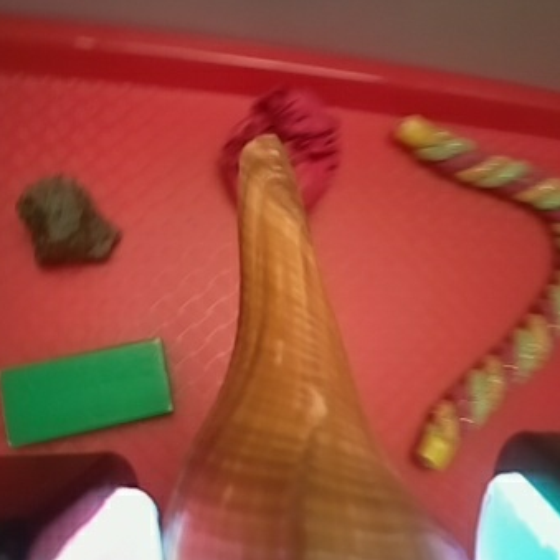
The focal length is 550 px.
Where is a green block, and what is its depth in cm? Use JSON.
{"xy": [85, 392], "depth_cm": 20.1}
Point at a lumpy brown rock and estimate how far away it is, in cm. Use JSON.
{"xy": [63, 218], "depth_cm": 19.4}
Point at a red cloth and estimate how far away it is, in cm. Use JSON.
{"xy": [294, 114], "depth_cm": 21.0}
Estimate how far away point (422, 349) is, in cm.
24.9
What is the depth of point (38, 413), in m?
0.197
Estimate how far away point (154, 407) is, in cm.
20.6
